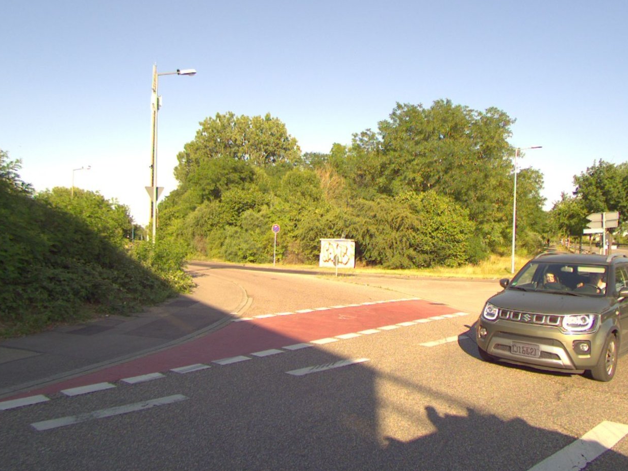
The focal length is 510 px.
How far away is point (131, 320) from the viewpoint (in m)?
9.70

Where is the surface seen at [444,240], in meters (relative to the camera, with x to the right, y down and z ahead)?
(9.31, 0.34, 36.91)

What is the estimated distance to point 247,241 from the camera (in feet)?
138

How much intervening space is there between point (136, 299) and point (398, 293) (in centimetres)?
917

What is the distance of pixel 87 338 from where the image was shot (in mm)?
7986

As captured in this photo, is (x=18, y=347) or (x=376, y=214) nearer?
(x=18, y=347)

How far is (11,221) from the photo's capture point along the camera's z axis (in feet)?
30.8

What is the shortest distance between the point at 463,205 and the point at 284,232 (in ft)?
49.0

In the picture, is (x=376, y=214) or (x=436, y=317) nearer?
(x=436, y=317)

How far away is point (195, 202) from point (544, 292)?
4764 centimetres

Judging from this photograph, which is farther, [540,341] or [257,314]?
[257,314]

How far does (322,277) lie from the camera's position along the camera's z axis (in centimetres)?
2404

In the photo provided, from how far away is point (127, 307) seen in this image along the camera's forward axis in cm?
1061

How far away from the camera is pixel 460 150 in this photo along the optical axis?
140ft

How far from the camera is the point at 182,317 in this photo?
10.4 meters

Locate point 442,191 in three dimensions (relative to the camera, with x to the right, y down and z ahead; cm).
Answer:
(1100, -364, 4417)

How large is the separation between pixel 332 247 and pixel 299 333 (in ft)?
93.8

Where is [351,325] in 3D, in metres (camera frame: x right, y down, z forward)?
(0.76, 1.74, 10.19)

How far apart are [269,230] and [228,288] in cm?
2540

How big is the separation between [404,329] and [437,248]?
27541 mm

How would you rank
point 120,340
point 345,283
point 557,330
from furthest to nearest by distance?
point 345,283, point 120,340, point 557,330

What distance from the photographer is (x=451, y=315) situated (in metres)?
12.0

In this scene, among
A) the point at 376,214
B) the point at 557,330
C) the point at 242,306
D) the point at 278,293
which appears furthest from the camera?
the point at 376,214
